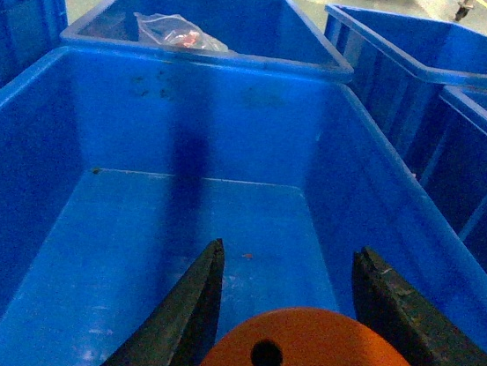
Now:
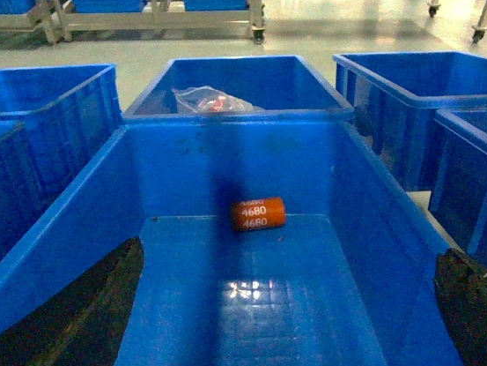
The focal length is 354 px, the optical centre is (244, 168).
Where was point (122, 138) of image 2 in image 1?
[59, 61]
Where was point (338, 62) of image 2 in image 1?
[331, 13]
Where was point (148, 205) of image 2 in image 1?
[89, 152]
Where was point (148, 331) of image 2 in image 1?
[71, 318]
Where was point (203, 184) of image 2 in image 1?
[161, 136]
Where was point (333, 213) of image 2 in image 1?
[310, 189]
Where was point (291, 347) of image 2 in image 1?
hidden
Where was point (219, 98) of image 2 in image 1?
[191, 33]
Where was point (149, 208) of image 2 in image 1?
[89, 157]
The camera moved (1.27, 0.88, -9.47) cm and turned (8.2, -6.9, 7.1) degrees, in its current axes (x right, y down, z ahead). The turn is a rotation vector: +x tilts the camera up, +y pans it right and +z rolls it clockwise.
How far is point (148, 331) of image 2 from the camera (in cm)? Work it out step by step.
In image 1: (71, 318)
Lens distortion: small
With the camera's turn undone = (71, 318) rotated by (-8.2, 6.9, -7.1) degrees = (133, 392)
Shift in y = 392 - 331 = 61 px
Pixels from centre = 392 - 168 = 224 px
Depth = (focal length · move down - pixels from centre · move ahead) / shift = (354 · 0.88 - 224 · (-9.47)) / 61 = (311.52 - (-2121.28)) / 61 = 2432.8 / 61 = 39.9 cm
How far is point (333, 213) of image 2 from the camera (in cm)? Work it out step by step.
In image 1: (310, 189)
Lens distortion: small
With the camera's turn undone = (310, 189) rotated by (-8.2, 6.9, -7.1) degrees = (362, 230)
Shift in x = 362 - 333 = 29 px
Pixels from centre = 362 - 244 = 118 px
Depth = (focal length · move right - pixels from centre · move ahead) / shift = (354 · 1.27 - 118 · (-9.47)) / 29 = (449.58 - (-1117.46)) / 29 = 1567.04 / 29 = 54.0 cm
